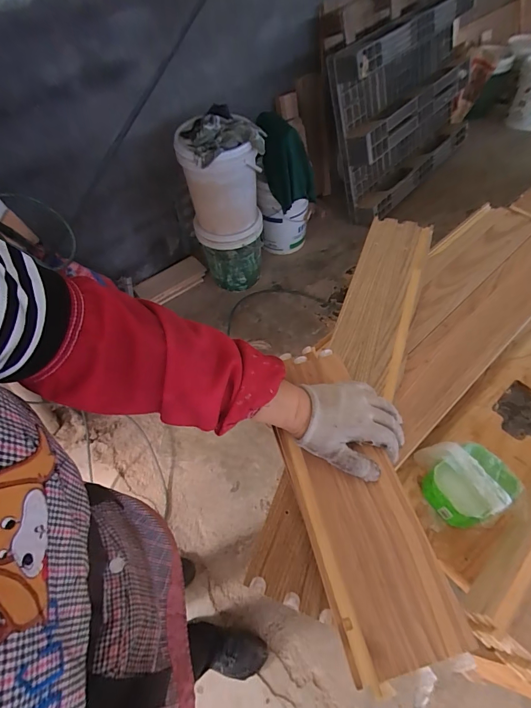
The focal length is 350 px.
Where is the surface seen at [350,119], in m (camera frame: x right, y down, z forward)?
(0.414, -1.142, 1.730)

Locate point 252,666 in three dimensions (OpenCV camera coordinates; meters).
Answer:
(-0.037, 0.869, 0.988)

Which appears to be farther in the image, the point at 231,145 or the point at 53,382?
the point at 231,145

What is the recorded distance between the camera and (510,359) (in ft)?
2.16

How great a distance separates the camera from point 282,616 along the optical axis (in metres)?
1.09

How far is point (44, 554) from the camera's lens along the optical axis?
0.23 metres

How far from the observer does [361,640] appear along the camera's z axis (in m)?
0.33

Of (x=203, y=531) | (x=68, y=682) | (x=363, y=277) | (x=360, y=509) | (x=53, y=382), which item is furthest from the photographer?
(x=203, y=531)

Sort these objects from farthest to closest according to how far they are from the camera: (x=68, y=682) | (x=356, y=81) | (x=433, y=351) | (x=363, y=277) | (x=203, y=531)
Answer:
(x=356, y=81) → (x=203, y=531) → (x=363, y=277) → (x=433, y=351) → (x=68, y=682)

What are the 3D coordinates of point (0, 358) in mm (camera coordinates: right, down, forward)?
(-182, 3, 244)

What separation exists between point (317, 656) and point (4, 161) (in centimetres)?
209.1

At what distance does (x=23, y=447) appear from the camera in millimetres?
236

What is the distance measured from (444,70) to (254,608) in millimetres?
2775

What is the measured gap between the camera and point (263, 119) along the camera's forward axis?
4.712 feet

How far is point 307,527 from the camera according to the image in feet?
1.28

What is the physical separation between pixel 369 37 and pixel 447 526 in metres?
2.00

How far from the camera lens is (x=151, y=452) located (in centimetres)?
144.8

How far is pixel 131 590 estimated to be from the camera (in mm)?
352

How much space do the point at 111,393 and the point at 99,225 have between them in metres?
1.55

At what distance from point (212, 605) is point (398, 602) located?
1.01 meters

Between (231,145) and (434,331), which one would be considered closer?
(434,331)

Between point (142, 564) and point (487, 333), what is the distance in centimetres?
59.9

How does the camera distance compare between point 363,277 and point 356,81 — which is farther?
point 356,81
